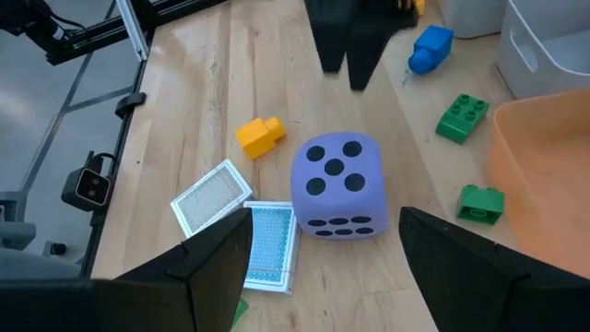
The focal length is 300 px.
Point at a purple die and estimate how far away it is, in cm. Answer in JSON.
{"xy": [338, 198], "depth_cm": 23.9}
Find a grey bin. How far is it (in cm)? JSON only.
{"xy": [544, 54], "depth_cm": 25.1}
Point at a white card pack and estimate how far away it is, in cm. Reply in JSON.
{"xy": [218, 194], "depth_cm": 35.2}
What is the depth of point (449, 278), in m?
0.076
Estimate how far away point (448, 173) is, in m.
0.304
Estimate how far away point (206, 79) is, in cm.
50.4
